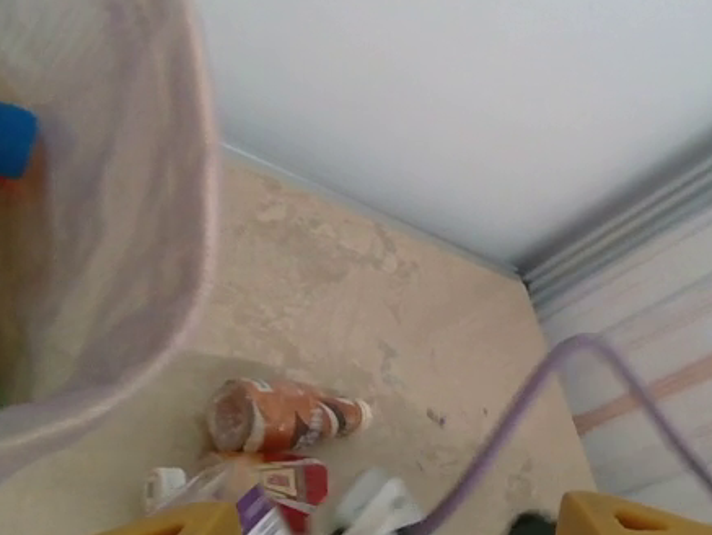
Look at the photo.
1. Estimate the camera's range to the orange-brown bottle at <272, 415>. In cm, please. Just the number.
47.7
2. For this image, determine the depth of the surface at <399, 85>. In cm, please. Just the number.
78.2
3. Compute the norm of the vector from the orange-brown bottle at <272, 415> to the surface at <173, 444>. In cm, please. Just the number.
7.8
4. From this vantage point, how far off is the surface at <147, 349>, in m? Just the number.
0.160
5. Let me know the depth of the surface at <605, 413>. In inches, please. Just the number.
37.6
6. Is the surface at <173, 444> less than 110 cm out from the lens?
Yes.
